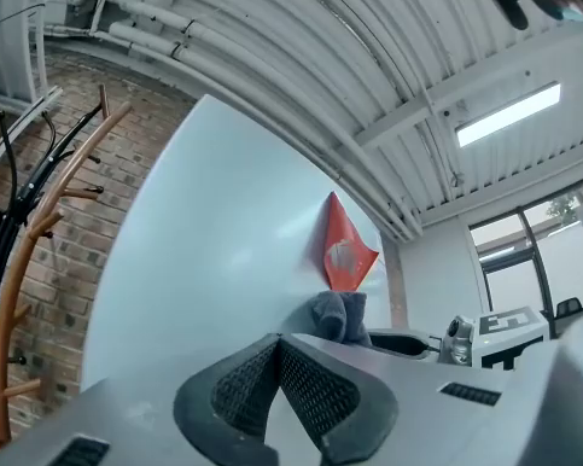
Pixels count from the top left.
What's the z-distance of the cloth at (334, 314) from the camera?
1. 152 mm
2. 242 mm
1.
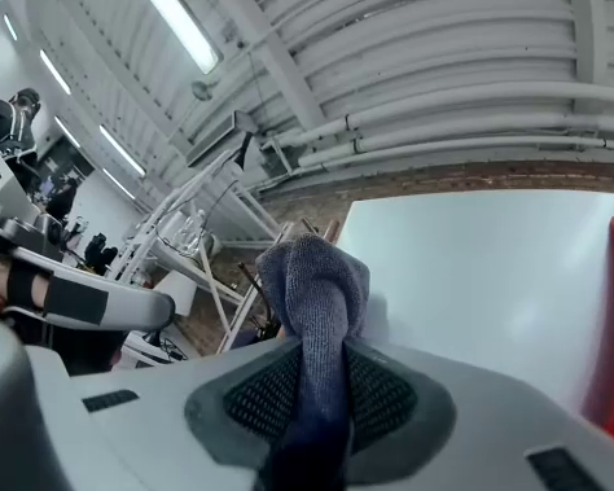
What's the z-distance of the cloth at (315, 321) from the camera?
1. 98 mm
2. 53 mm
1.
